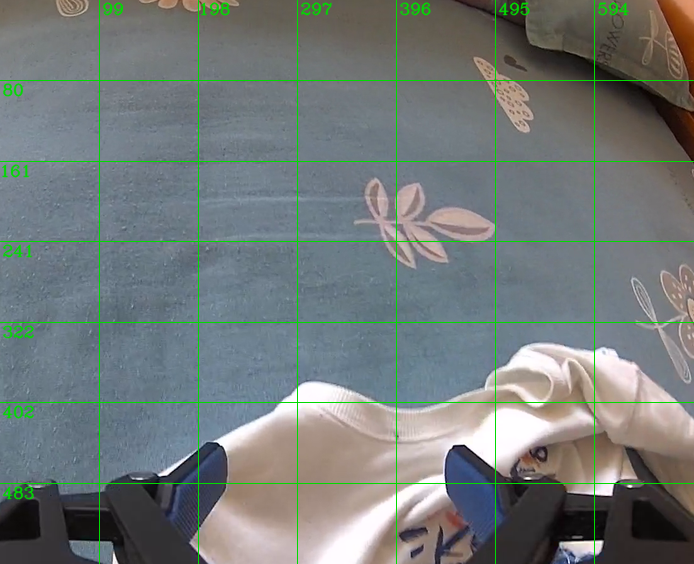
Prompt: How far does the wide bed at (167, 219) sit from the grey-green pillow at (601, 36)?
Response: About 70.8 cm

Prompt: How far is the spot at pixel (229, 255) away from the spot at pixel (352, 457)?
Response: About 14.7 cm

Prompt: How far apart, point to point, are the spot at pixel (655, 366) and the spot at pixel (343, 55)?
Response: About 44.4 cm

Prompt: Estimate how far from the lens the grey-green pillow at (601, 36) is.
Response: About 60.1 cm

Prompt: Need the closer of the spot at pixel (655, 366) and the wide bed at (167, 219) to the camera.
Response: The wide bed at (167, 219)

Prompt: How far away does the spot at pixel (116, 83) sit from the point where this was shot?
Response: About 33.1 cm

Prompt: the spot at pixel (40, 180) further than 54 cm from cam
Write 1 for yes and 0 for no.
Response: 0

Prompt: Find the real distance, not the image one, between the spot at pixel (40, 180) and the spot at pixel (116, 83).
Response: About 11.5 cm

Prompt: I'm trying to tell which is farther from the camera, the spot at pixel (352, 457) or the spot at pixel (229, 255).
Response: The spot at pixel (229, 255)

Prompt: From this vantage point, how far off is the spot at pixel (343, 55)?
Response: About 44.6 cm

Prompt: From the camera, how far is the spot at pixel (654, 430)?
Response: About 27.7 cm

